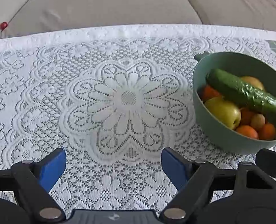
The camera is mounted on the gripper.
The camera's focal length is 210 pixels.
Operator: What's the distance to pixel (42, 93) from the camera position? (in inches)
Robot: 15.7 inches or so.
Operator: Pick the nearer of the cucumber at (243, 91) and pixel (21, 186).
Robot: Closer: pixel (21, 186)
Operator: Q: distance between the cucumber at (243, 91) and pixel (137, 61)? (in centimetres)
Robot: That's roughly 25.4 centimetres.
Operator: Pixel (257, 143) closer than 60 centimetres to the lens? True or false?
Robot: True
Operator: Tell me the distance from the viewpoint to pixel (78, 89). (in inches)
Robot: It's about 16.2 inches away.
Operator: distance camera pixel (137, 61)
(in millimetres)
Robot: About 468 millimetres from the camera.
